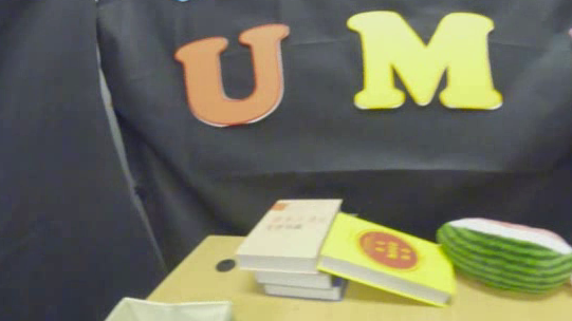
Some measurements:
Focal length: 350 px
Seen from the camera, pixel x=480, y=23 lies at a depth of 28.0 in.
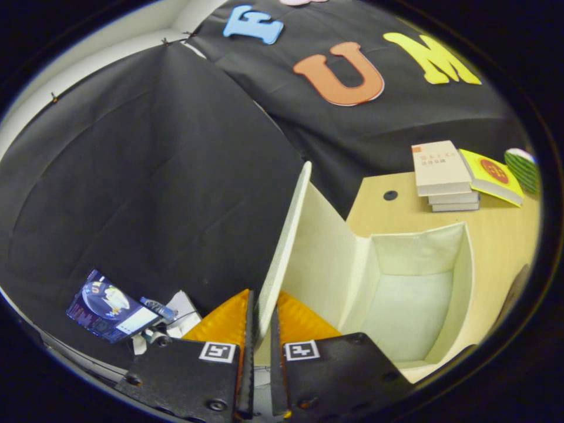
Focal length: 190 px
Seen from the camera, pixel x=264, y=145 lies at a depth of 33.4 in.
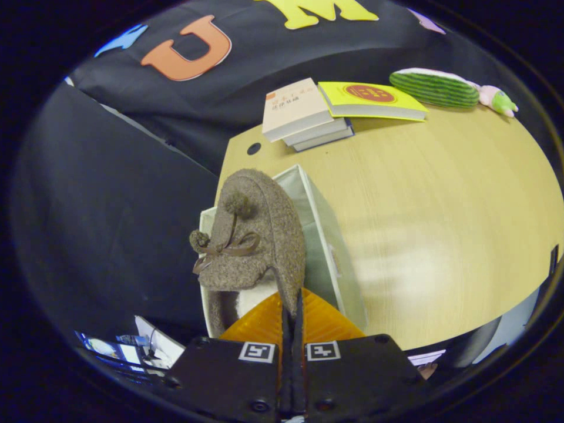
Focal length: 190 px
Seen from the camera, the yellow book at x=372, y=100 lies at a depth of 14.0 in.
